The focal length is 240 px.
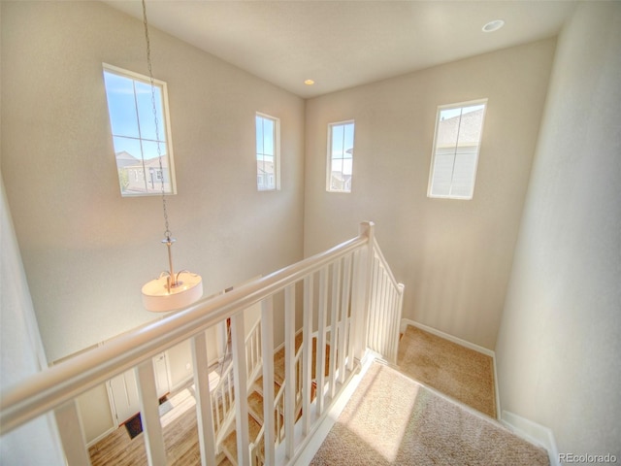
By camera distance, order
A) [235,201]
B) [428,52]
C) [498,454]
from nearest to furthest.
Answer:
[498,454] < [428,52] < [235,201]

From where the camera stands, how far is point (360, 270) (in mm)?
1622

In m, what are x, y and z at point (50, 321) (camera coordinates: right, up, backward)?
(-2.44, -0.84, -2.24)

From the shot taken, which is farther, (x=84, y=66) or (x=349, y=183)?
(x=349, y=183)

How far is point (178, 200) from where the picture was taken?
298 cm

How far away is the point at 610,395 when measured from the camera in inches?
32.4

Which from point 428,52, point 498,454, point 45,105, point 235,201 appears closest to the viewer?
point 498,454

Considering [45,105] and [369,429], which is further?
[45,105]

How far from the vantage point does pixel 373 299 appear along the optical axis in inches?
78.0

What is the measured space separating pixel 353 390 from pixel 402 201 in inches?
112

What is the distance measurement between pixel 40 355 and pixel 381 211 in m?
4.03

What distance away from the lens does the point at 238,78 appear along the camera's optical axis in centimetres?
339

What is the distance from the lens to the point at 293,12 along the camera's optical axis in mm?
2240

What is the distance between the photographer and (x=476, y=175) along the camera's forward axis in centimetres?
306

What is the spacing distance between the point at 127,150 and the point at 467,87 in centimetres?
408

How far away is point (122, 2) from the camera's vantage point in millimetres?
2180

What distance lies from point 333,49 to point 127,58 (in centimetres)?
221

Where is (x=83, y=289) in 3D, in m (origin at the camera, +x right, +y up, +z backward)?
(-2.29, -0.57, -2.40)

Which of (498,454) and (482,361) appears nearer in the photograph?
(498,454)

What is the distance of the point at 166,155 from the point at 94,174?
0.75 meters

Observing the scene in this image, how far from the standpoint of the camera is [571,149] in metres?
1.60

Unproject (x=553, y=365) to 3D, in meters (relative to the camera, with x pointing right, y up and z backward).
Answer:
(1.31, -0.71, -1.28)

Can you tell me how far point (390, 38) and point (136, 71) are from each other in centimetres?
273
